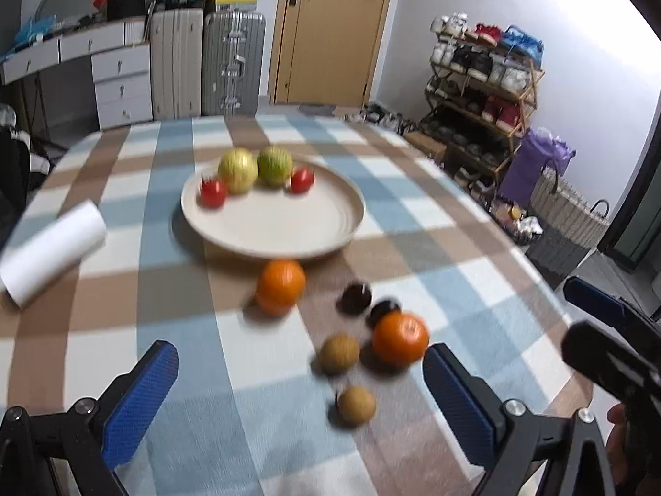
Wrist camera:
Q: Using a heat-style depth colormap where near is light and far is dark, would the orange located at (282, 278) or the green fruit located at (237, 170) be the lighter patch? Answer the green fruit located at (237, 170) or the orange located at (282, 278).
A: The orange.
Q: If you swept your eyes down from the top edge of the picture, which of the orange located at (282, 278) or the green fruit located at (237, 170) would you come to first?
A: The green fruit.
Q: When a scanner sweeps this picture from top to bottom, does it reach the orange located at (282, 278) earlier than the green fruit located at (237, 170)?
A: No.
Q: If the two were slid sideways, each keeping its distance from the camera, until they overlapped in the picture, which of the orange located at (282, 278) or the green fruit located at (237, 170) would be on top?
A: The orange.
